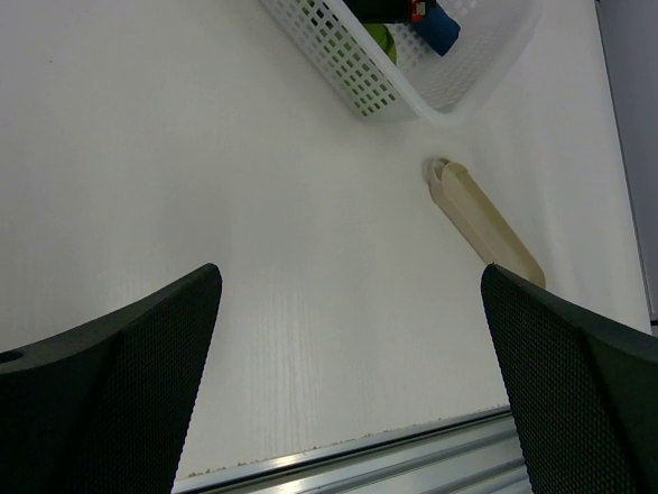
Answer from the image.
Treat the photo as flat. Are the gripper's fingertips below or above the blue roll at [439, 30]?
below

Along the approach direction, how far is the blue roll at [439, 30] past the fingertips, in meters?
0.383 meters

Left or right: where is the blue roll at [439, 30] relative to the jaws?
right

